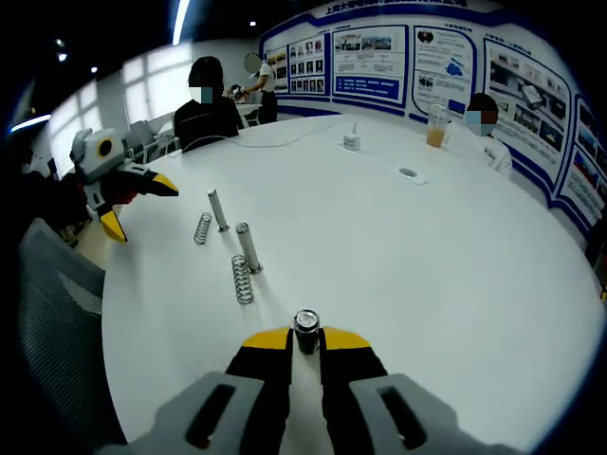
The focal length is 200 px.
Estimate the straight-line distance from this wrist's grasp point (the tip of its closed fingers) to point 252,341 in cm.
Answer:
5.4

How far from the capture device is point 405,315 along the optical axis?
6.22 inches

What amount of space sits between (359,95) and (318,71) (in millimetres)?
918

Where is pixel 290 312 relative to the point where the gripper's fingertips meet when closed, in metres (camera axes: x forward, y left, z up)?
(0.042, 0.018, -0.007)

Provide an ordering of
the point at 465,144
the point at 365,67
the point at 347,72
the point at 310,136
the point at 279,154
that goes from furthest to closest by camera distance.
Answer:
the point at 347,72 > the point at 365,67 > the point at 465,144 > the point at 310,136 > the point at 279,154

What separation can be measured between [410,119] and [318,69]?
5.559ft

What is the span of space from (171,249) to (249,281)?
5.23 inches

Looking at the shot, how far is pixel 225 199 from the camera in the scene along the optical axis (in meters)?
0.311

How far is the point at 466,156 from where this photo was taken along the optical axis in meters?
0.581

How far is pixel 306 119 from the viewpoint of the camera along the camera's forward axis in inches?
33.38

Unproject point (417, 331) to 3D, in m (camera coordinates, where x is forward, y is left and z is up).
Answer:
(0.144, -0.099, -0.087)

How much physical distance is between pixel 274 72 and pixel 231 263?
448.5cm

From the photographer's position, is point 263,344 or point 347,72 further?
point 347,72

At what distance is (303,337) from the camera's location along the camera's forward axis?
11.1 cm

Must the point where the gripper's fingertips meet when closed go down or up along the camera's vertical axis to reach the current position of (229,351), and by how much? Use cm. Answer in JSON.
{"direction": "down", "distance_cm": 3.5}

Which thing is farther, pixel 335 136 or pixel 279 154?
pixel 335 136

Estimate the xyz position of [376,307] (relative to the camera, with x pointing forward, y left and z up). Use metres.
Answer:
(0.167, -0.063, -0.067)

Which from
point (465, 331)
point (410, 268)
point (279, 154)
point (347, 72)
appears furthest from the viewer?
point (347, 72)

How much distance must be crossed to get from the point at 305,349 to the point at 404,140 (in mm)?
738

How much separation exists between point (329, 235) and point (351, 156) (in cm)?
29.0

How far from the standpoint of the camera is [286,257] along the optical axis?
215 millimetres

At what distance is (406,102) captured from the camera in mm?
1628

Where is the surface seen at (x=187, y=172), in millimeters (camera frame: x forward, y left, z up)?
(427, 305, 159)

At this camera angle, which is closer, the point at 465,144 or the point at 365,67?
the point at 465,144

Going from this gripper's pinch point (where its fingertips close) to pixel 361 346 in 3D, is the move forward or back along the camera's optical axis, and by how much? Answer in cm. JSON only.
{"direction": "back", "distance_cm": 4.8}

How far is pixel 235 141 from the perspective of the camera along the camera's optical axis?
1.965ft

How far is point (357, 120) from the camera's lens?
2.826 feet
